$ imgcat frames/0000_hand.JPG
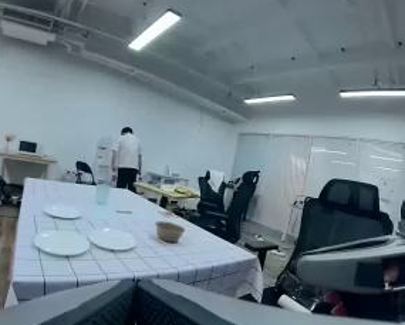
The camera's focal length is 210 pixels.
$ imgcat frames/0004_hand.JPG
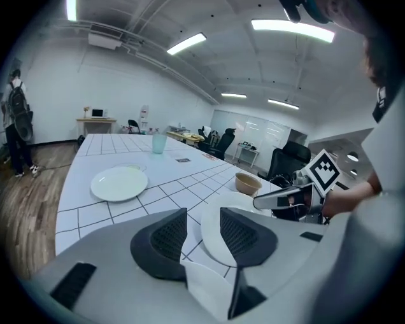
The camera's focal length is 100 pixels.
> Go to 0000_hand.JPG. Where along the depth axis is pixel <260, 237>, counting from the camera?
13.5 feet
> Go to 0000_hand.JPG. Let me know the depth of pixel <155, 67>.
14.8 feet
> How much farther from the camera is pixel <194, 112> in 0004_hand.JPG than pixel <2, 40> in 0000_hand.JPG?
7.0 feet
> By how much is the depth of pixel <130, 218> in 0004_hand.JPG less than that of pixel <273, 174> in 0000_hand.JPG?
18.0 feet
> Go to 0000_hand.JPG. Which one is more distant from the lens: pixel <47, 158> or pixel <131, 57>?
Pixel <131, 57>
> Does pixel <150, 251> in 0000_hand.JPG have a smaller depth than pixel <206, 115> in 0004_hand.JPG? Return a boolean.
True
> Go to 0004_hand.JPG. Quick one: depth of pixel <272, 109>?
11.8 feet
